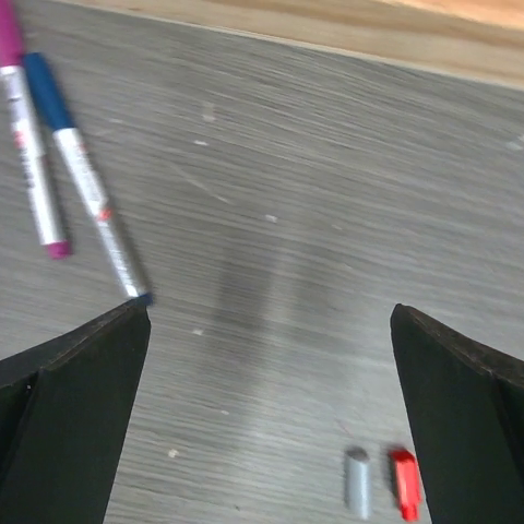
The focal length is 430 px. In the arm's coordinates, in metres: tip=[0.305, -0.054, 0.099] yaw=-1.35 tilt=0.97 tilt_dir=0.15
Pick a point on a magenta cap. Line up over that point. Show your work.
Magenta cap: at (11, 44)
Going straight down, the gripper lands at: (252, 308)
Error right in the image ≈ -0.126 m
Error up in the image ≈ 0.132 m
Image right, in the arm's axes = (cos(yaw), sin(yaw)) = (cos(-1.35), sin(-1.35)) = (0.219, -0.976)
Image up, in the arm's axes = (-sin(yaw), cos(yaw)) = (0.976, 0.219)
Move = error right × image right + error up × image up = -0.126 × (0.219, -0.976) + 0.132 × (0.976, 0.219) = (0.101, 0.152) m
Goal = tip + move = (0.305, -0.054) + (0.101, 0.152) = (0.406, 0.098) m
Length of the move = √(0.101² + 0.152²) = 0.182 m
Lined up already (within 0.02 m)? 0.182 ≥ 0.02, so no
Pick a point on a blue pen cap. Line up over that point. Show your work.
Blue pen cap: at (48, 98)
Going straight down, the gripper lands at: (252, 308)
Error right in the image ≈ -0.107 m
Error up in the image ≈ 0.105 m
Image right, in the arm's axes = (cos(yaw), sin(yaw)) = (cos(-1.35), sin(-1.35)) = (0.219, -0.976)
Image up, in the arm's axes = (-sin(yaw), cos(yaw)) = (0.976, 0.219)
Move = error right × image right + error up × image up = -0.107 × (0.219, -0.976) + 0.105 × (0.976, 0.219) = (0.079, 0.127) m
Goal = tip + move = (0.305, -0.054) + (0.079, 0.127) = (0.384, 0.073) m
Length of the move = √(0.079² + 0.127²) = 0.150 m
Lined up already (within 0.02 m)? 0.150 ≥ 0.02, so no
